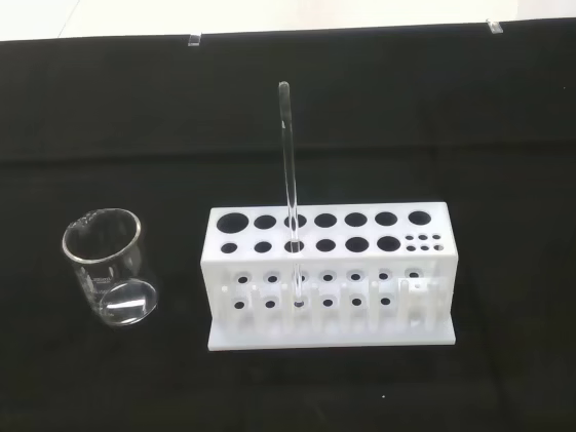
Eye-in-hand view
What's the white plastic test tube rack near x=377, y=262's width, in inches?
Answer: 5 inches
